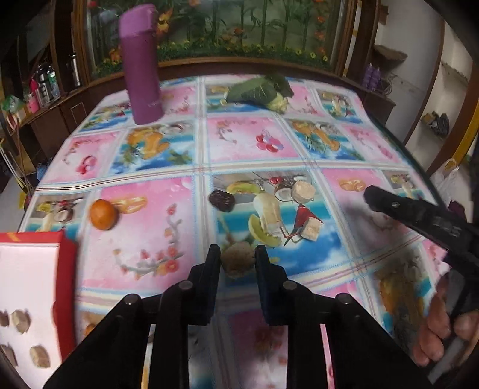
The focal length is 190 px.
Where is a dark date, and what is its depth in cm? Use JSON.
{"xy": [221, 201], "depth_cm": 17.3}
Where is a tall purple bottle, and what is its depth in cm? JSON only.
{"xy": [142, 65], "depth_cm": 20.3}
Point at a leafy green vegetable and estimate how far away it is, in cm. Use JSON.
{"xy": [260, 89], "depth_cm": 31.2}
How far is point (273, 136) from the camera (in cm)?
27.2
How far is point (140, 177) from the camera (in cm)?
20.3
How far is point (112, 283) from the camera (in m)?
0.126
